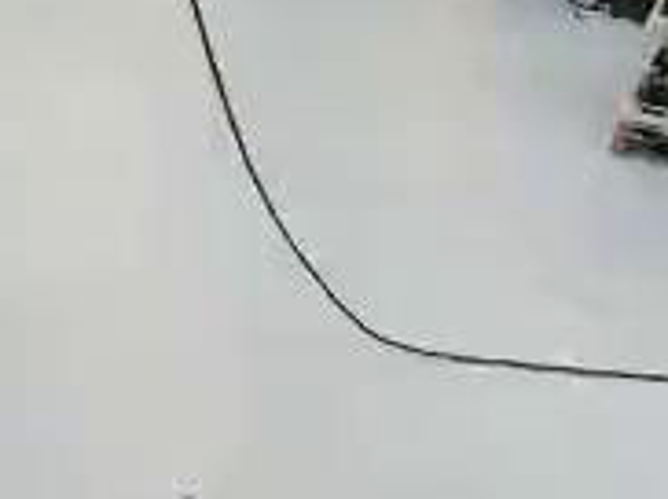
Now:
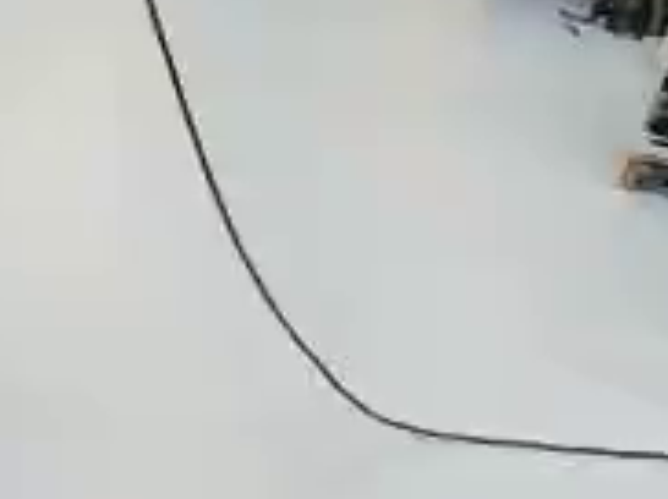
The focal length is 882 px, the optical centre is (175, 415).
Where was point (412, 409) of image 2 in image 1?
[413, 332]
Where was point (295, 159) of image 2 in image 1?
[308, 125]
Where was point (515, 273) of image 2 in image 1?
[507, 224]
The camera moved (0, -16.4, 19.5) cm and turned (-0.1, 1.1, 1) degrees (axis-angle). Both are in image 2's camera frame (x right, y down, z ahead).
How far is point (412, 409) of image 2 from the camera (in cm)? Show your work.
In image 1: (413, 332)
Lens distortion: small
Without the rotation = (413, 332) rotated by (0.1, -1.1, -1) degrees = (393, 327)
Parallax in y = 327 - 409 = -82 px
Pixels from centre = 327 - 415 = -88 px
Depth = (focal length × move down - pixels from centre × move ahead) / parallax = (882 × (-16.4) - (-88) × 19.5) / (-82) = (-14464.8 - (-1716)) / (-82) = -12748.8 / (-82) = 155.5 cm
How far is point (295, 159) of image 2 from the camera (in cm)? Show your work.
In image 1: (308, 125)
Lens distortion: small
Without the rotation = (308, 125) rotated by (0.1, -1.1, -1) degrees = (286, 122)
Parallax in y = 122 - 159 = -37 px
Pixels from centre = 122 - 415 = -293 px
Depth = (focal length × move down - pixels from centre × move ahead) / parallax = (882 × (-16.4) - (-293) × 19.5) / (-37) = (-14464.8 - (-5713.5)) / (-37) = -8751.3 / (-37) = 236.5 cm
